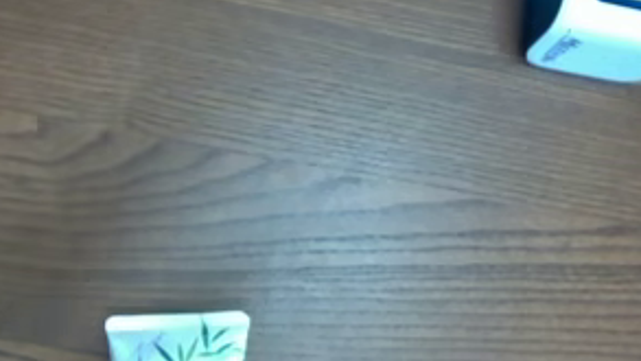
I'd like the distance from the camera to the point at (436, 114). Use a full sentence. The distance from the camera to the point at (436, 114) is 44.2 cm.
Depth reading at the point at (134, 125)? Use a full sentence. The point at (134, 125) is at a depth of 40.6 cm.
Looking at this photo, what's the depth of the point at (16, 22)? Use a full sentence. Looking through the camera, the point at (16, 22) is about 40.1 cm away.
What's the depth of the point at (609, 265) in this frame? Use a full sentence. The camera is separated from the point at (609, 265) by 45.1 cm.
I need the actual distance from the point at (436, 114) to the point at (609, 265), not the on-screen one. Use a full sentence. As the crow flies, the point at (436, 114) to the point at (609, 265) is 14.7 cm.
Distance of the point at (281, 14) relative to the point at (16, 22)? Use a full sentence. A straight line from the point at (16, 22) to the point at (281, 14) would be 15.2 cm long.
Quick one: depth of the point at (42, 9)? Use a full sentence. The camera's distance to the point at (42, 9) comes out to 40.5 cm.
